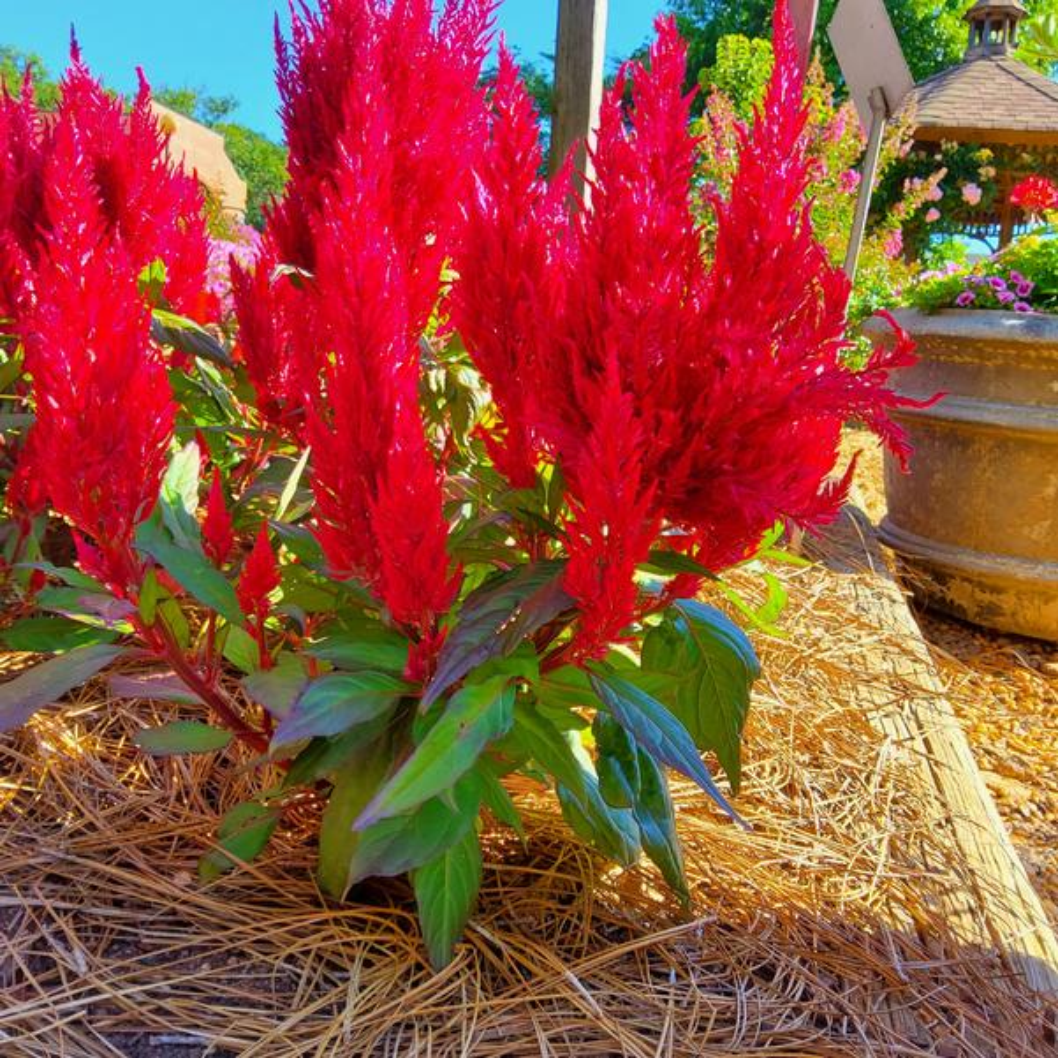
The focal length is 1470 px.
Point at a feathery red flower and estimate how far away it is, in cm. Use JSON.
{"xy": [94, 372], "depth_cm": 72.5}
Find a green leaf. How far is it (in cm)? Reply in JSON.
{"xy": [703, 678], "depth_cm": 80.9}
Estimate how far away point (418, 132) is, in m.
0.82
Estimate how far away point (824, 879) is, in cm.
90.3
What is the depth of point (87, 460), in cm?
73.2
